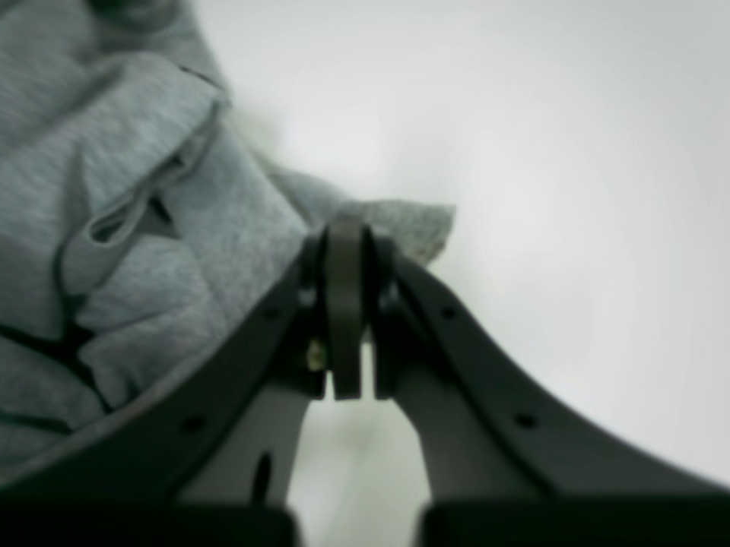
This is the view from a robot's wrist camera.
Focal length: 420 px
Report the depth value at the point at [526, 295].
26.4 centimeters
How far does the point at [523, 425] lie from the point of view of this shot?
6.1 centimeters
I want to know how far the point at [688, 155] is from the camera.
30.1 centimeters
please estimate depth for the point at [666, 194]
29.0 centimeters
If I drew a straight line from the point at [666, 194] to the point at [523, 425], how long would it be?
30.6 centimeters
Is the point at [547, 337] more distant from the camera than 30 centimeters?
No
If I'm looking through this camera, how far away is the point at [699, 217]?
28.6 centimeters
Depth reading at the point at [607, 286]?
26.9 centimeters
